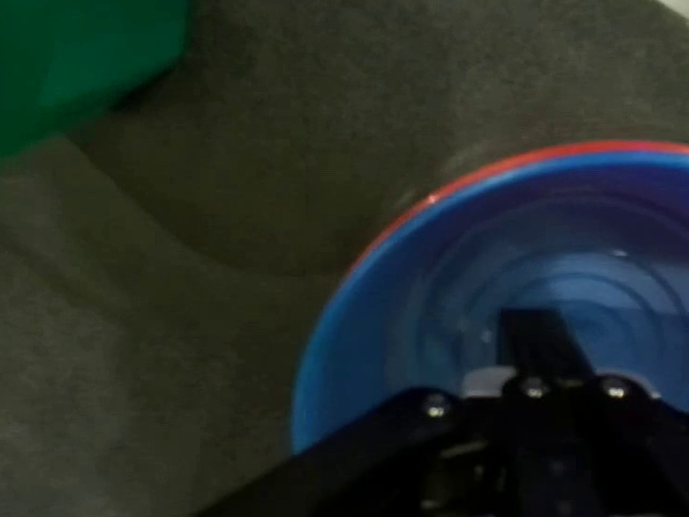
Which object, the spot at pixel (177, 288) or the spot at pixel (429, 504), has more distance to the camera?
spot at pixel (177, 288)

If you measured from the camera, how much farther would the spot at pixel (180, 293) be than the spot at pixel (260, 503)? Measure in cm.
10.2

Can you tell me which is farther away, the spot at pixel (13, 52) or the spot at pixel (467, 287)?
spot at pixel (467, 287)

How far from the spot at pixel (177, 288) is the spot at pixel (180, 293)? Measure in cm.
0.2

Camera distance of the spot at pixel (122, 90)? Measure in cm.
15.8

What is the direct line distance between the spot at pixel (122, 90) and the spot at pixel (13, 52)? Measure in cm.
6.4

